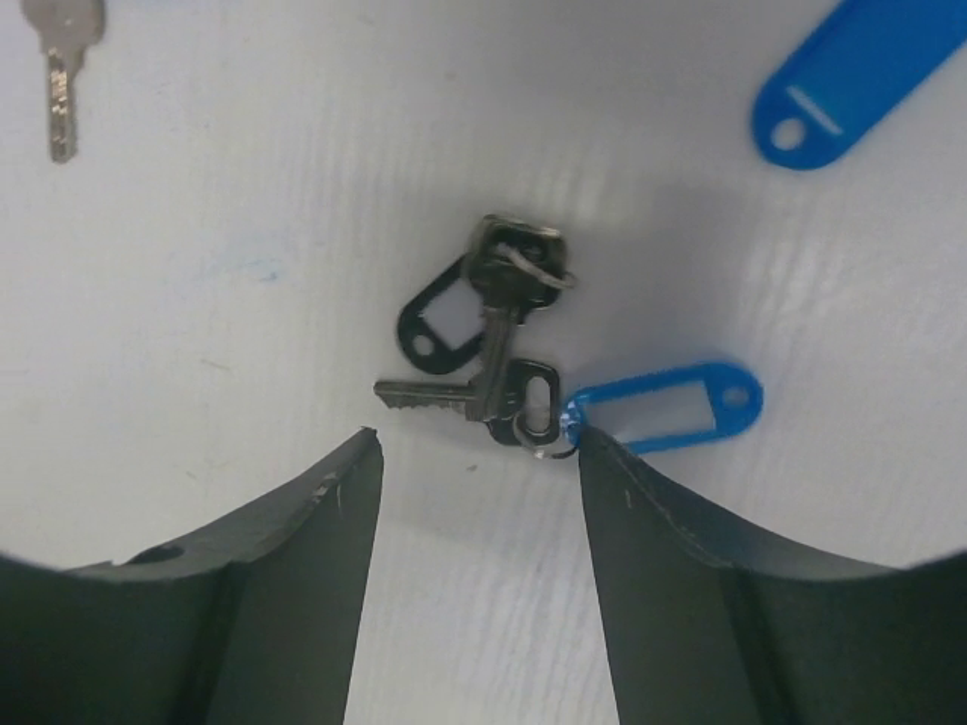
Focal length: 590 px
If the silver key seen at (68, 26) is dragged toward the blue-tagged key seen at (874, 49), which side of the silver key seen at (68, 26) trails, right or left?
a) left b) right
a)

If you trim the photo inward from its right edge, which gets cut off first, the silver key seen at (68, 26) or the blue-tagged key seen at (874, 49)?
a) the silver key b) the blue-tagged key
b)

